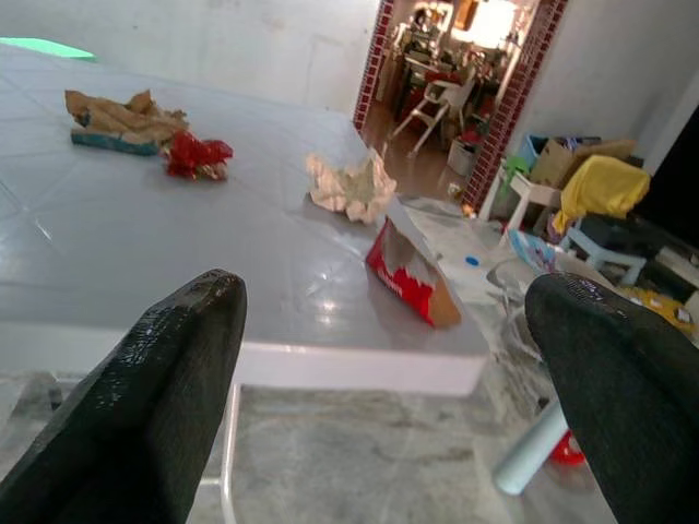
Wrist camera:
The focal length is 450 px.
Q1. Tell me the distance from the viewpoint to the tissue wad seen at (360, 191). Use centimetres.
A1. 53.2 centimetres

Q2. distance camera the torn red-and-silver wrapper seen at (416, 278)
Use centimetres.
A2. 36.6 centimetres

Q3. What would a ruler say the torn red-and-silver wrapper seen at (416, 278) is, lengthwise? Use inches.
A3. 4.3 inches

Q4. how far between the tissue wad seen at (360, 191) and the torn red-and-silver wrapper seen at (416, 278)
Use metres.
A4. 0.195 metres

